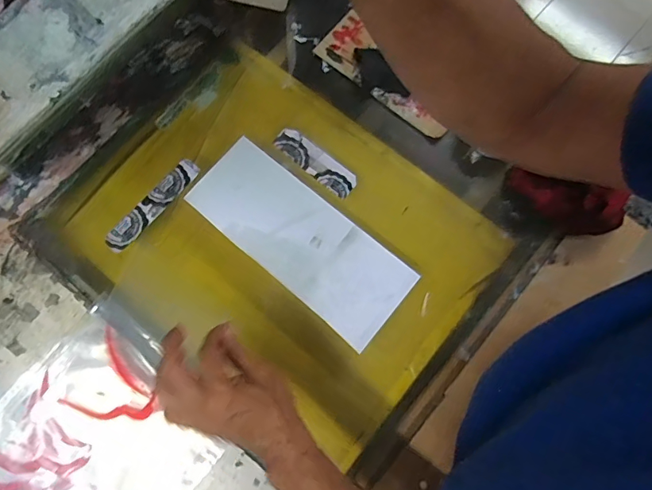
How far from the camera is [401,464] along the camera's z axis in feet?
1.749

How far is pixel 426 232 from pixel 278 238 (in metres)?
0.203

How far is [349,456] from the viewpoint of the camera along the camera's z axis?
554 millimetres

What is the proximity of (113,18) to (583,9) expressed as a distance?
196.4 cm

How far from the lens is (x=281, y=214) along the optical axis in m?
0.580

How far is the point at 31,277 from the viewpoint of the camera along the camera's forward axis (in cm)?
54.2

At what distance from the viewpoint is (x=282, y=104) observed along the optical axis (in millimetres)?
660

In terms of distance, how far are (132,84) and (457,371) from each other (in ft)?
1.858

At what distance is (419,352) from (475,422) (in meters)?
0.179

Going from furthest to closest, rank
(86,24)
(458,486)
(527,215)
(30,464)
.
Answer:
(527,215)
(30,464)
(458,486)
(86,24)

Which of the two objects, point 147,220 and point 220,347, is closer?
point 220,347

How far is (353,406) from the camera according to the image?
0.574 m

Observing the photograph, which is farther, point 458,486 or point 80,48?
point 458,486

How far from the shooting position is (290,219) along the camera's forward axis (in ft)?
1.897

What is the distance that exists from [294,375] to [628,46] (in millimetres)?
1687

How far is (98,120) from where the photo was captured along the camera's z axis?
23.18 inches

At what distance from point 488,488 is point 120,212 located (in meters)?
0.516

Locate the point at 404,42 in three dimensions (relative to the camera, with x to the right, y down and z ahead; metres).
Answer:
(0.046, -0.120, 0.270)

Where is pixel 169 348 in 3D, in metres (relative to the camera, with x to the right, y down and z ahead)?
(-0.142, 0.094, 0.405)

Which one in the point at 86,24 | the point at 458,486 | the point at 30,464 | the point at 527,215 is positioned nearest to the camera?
the point at 86,24

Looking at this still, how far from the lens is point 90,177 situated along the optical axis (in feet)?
1.915

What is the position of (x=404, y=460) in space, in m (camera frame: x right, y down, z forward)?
(0.090, 0.249, 0.534)

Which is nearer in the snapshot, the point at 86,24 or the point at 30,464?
the point at 86,24
